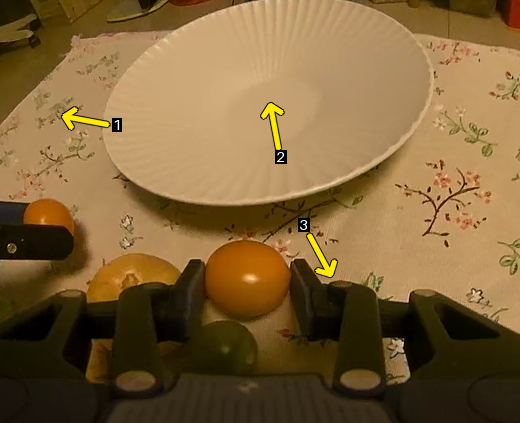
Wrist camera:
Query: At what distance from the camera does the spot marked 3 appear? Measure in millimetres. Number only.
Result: 183
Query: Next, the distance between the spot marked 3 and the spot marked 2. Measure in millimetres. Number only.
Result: 132
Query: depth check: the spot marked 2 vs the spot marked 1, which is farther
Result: spot marked 1
